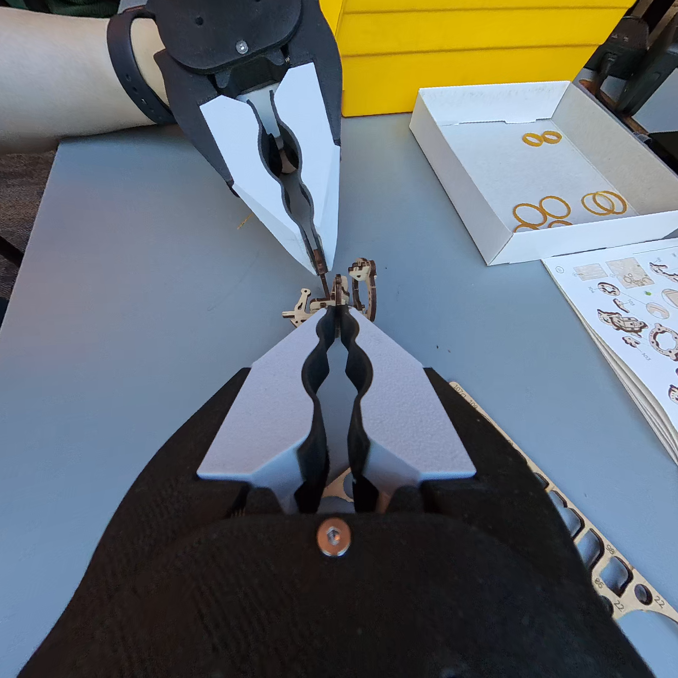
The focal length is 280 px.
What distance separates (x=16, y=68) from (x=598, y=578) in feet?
1.586

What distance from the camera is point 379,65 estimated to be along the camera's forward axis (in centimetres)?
25.9

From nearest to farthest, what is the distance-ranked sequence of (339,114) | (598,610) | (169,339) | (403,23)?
(598,610), (339,114), (169,339), (403,23)

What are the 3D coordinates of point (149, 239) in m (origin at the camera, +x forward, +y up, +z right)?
(0.211, 0.074, -0.141)

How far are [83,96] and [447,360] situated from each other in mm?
340

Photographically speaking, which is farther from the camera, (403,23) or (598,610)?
(403,23)

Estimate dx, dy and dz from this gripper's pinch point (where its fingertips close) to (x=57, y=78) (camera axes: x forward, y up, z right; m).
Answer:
(0.061, 0.182, -0.210)

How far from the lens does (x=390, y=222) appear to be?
0.773 feet

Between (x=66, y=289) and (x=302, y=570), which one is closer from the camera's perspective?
(x=302, y=570)

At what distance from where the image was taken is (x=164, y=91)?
0.707 feet

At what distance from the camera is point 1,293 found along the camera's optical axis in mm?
964

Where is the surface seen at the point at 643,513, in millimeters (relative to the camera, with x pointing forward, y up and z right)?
(153, -94, 164)

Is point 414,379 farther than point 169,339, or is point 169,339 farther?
point 169,339

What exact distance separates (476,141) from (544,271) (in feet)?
0.544

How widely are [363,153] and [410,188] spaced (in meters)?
0.062

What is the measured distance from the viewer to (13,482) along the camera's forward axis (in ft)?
0.461

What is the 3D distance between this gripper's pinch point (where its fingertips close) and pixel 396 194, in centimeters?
15.9

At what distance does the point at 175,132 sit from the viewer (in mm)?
267

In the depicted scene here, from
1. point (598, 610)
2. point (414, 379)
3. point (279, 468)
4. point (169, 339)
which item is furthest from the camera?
point (169, 339)

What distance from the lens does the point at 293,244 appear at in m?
0.159

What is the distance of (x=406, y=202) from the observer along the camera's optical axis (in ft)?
0.810

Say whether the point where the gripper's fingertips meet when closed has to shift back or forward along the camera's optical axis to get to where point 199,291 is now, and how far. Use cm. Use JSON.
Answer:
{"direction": "forward", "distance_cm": 4.2}

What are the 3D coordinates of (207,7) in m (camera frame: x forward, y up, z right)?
(0.138, 0.161, -0.064)

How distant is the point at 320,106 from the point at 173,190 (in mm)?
154

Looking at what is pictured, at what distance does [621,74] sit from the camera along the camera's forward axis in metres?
0.372

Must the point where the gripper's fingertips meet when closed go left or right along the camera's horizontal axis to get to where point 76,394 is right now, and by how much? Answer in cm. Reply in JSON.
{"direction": "left", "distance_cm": 14.7}

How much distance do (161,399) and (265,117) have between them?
0.179 metres
